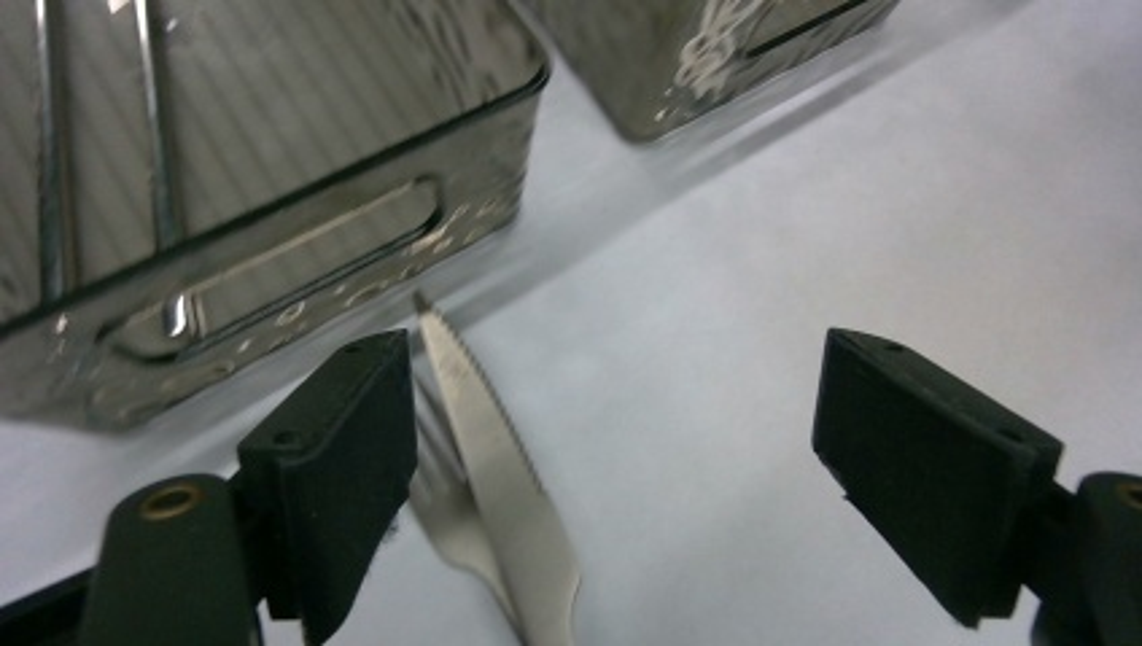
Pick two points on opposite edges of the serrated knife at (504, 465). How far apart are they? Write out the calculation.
Real size ≈ 1.7 cm
Opposite edges: (470, 478), (526, 458)
Size in the image = √((526 − 470)² + (478 − 458)²) = 59 px
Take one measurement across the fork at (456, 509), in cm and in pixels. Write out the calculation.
Real size ≈ 1.7 cm
Opposite edges: (420, 522), (476, 502)
Size in the image = √((476 − 420)² + (522 − 502)²) = 59 px
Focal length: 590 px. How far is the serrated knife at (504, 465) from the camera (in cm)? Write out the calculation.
Distance from the camera = focal length × real size / size in the image = 590 × 1.7 / 59 = 17.0 cm
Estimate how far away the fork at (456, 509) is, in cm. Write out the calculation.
Distance from the camera = focal length × real size / size in the image = 590 × 1.7 / 59 = 17.0 cm
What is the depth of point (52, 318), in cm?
10.8
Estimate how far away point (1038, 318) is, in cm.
22.9
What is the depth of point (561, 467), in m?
0.19
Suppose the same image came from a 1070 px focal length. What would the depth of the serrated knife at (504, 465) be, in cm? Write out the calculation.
Distance from the camera = focal length × real size / size in the image = 1070 × 1.7 / 59 = 30.8 cm
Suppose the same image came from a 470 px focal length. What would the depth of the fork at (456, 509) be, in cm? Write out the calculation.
Distance from the camera = focal length × real size / size in the image = 470 × 1.7 / 59 = 13.5 cm
